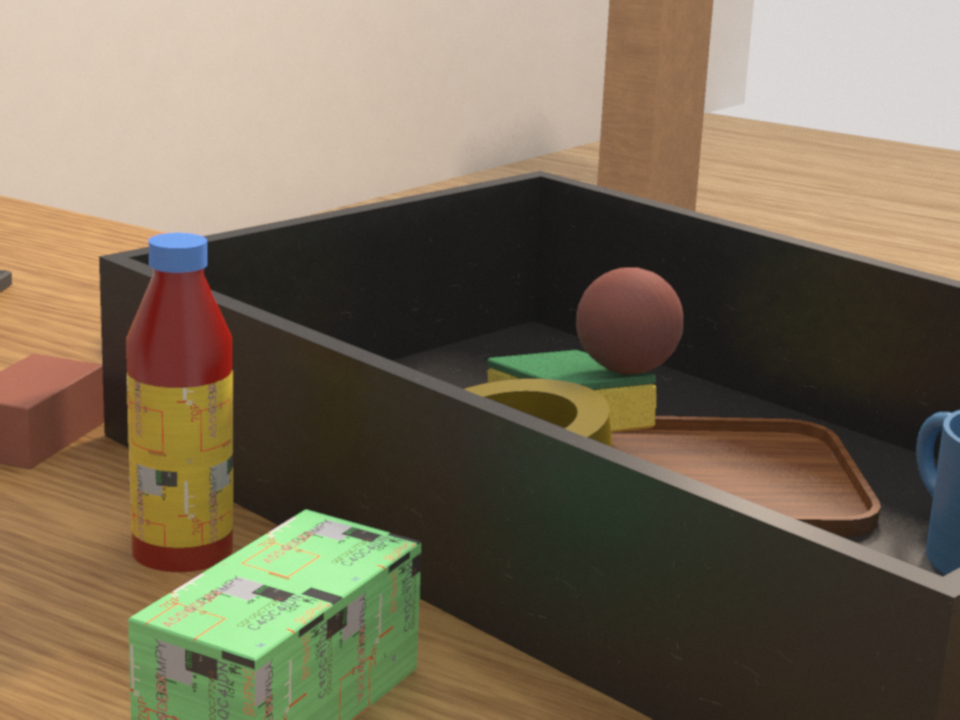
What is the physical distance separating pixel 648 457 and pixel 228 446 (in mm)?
296

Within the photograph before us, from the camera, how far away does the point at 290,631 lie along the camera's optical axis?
744mm

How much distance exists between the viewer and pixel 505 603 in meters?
0.879

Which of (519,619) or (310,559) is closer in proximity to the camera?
(310,559)

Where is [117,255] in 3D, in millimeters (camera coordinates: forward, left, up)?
(1087, 225, 65)

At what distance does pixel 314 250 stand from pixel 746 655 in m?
0.522

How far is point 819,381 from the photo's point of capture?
119.1 cm

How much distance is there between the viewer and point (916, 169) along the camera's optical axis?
17.224ft

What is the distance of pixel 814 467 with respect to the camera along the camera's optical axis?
43.61 inches

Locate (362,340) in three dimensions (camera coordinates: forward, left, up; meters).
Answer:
(1.248, 0.084, 0.014)

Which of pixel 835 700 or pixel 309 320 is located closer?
pixel 835 700

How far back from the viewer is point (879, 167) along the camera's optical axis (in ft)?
17.239

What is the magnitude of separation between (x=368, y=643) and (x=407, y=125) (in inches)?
155.53

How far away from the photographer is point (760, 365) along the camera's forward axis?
1.224 m

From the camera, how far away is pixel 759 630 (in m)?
0.764

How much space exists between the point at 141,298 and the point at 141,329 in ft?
0.500

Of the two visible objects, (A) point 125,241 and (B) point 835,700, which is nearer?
(B) point 835,700
